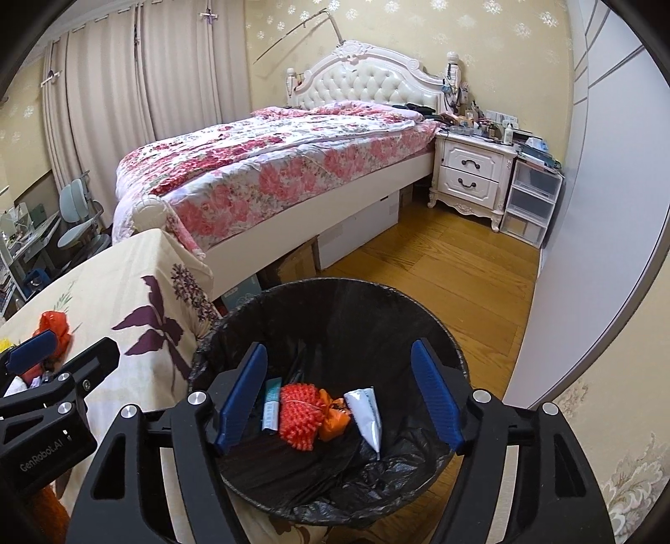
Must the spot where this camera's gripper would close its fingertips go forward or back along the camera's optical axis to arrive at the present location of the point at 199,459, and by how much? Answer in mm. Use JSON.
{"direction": "back", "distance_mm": 84}

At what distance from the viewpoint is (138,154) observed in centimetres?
127.3

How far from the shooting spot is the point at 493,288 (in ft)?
3.564

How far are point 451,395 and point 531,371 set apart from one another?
0.720 metres

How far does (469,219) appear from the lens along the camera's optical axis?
1.598 m

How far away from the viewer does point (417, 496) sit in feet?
0.430

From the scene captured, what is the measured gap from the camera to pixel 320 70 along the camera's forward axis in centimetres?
193.9

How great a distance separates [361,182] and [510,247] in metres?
1.030

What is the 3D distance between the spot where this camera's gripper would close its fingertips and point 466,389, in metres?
0.069

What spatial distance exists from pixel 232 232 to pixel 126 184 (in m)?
0.638

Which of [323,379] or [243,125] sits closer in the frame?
[323,379]

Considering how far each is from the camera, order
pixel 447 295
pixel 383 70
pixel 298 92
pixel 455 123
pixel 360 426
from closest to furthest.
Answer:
pixel 360 426
pixel 447 295
pixel 455 123
pixel 383 70
pixel 298 92

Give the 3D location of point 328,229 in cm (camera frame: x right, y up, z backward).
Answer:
(-4.2, 22.2, -106.9)

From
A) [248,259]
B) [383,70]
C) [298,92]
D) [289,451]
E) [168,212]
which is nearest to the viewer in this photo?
[289,451]

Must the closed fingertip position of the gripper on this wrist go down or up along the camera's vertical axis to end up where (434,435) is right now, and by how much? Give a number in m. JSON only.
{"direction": "down", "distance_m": 0.101}

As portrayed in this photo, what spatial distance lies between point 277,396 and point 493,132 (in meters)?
1.924

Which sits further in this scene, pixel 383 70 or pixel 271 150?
pixel 383 70

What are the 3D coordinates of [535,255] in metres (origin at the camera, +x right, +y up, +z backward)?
(1.243, 0.169, -1.268)

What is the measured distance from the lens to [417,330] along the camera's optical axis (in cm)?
27.5

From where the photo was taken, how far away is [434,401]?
0.268 ft

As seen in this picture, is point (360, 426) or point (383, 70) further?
point (383, 70)

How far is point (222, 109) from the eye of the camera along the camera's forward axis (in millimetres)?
2327

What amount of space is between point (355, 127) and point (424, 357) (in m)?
1.148

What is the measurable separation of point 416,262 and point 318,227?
55.1cm

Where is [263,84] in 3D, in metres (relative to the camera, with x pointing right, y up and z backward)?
(-0.976, 2.570, -2.513)

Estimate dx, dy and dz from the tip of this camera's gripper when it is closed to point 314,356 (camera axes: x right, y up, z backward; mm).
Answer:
(-33, -64, -208)

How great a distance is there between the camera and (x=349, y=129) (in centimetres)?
96.3
